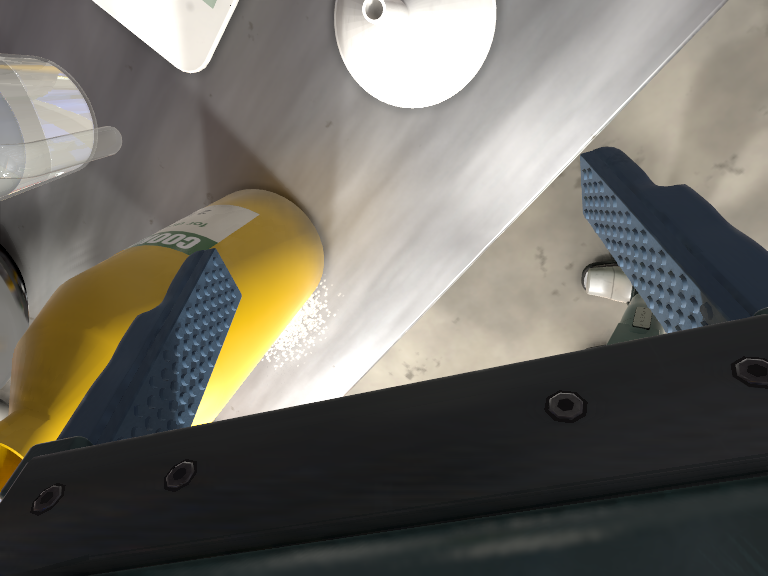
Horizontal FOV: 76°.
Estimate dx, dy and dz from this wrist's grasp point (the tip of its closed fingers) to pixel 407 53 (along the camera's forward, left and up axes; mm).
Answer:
(159, -11, 130)

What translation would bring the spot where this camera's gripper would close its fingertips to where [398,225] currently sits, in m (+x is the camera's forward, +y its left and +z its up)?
(0.269, -0.009, 0.036)

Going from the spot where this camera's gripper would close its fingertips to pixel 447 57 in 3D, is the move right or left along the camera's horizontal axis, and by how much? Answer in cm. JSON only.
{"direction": "right", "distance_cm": 3.9}

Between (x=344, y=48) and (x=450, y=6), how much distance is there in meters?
0.086

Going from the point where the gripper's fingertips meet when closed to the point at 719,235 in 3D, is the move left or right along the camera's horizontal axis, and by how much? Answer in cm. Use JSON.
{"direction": "right", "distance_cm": 6.0}

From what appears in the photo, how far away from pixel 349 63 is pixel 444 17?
0.085 meters

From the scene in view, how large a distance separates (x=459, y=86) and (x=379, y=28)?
8.3cm

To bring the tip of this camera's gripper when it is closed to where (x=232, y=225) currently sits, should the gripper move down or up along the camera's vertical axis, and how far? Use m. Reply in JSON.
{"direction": "up", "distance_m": 0.026}

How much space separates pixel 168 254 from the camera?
29.2 cm

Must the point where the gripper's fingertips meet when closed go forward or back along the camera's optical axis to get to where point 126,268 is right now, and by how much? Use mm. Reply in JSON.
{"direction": "forward", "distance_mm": 119}

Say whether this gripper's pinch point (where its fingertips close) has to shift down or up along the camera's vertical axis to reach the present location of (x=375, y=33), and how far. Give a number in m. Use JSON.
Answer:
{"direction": "up", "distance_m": 0.140}

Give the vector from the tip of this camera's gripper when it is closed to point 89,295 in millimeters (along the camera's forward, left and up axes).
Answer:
(101, 155, -21)

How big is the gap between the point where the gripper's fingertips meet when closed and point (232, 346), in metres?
0.173

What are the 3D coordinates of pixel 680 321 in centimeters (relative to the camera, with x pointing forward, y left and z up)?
(9.4, -5.7, -0.6)

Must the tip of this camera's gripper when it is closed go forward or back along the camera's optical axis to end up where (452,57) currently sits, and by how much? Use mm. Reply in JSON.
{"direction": "forward", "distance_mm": 177}

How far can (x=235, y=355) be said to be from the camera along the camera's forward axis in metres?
0.292

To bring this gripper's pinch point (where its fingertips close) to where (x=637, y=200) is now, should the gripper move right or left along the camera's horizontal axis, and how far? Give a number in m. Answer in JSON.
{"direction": "right", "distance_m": 0.054}

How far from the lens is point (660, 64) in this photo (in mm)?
332

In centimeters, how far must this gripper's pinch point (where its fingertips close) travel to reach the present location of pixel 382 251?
28.3

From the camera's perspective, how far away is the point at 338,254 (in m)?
0.444
